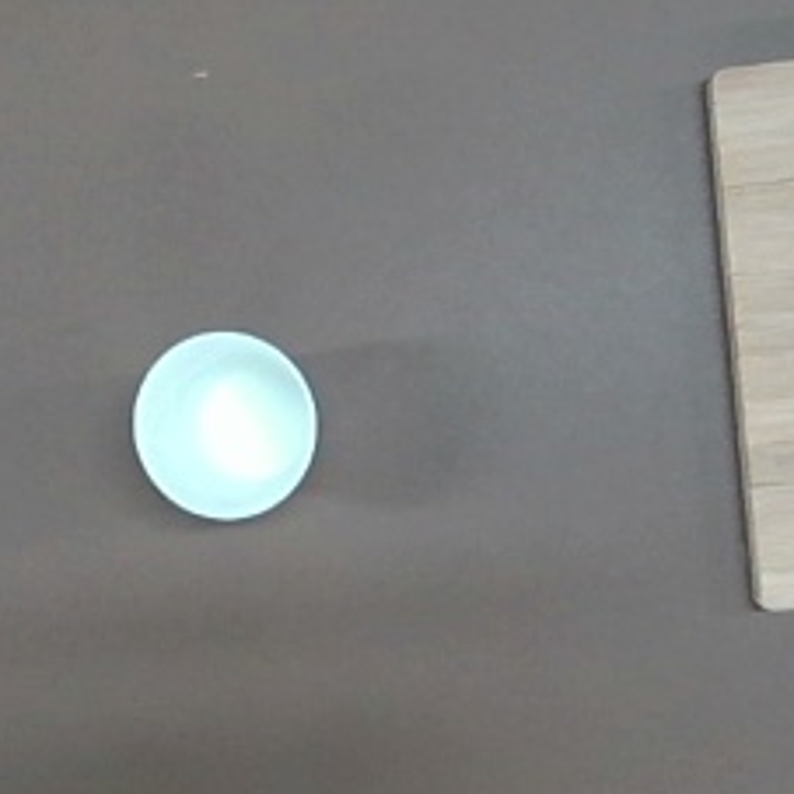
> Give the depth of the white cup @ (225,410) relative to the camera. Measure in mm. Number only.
574
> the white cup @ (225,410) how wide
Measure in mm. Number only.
76
